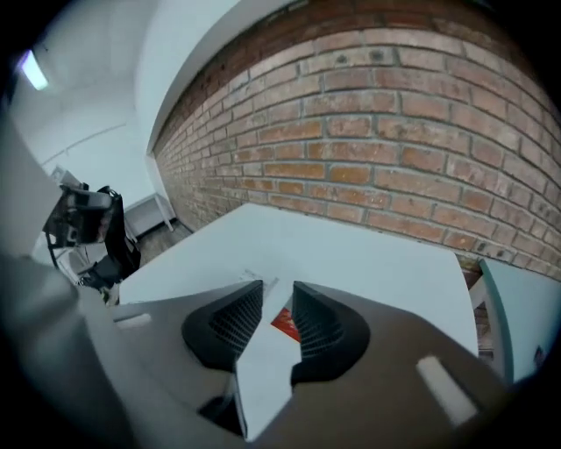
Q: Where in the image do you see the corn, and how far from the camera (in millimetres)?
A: Not in the image
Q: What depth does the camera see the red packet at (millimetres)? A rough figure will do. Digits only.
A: 180
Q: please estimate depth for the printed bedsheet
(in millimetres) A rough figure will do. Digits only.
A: Not in the image
